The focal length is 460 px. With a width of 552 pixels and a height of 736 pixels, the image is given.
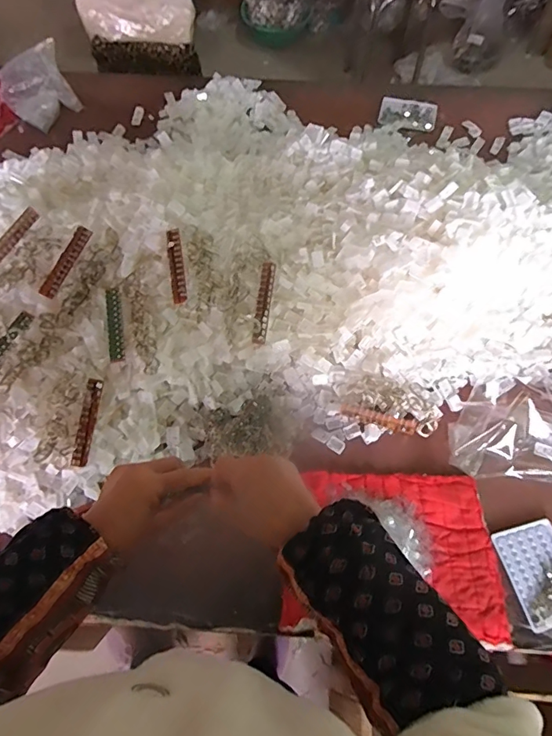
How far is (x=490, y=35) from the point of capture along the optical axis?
7.380ft

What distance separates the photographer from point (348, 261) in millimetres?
730

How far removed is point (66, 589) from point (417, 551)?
0.470 metres

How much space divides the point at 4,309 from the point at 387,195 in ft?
2.112

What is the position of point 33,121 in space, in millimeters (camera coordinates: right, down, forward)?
(-576, -586, 1099)

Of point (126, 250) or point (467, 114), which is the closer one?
point (126, 250)

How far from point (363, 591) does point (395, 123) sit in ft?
3.471

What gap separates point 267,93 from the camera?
1122 millimetres

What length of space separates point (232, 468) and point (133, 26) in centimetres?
152.6

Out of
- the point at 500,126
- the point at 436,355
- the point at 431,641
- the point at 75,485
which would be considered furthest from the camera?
the point at 500,126

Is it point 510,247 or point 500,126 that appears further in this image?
point 500,126

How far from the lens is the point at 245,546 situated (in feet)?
2.190

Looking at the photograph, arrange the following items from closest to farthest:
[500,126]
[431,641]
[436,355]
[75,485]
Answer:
[431,641]
[75,485]
[436,355]
[500,126]

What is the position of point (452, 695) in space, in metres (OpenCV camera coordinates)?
(0.127, 0.235, 0.332)

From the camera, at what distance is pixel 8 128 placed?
108.0cm

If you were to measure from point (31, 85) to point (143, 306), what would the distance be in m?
0.802

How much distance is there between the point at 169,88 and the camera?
111.5 centimetres

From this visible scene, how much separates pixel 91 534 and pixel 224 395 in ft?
1.200

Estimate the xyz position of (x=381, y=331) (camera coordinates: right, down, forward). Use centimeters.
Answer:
(16.6, -5.8, 73.0)

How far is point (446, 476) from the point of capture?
0.713m

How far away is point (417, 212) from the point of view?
0.748 meters

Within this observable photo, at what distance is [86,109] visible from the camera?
3.606ft

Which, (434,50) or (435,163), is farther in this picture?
(434,50)
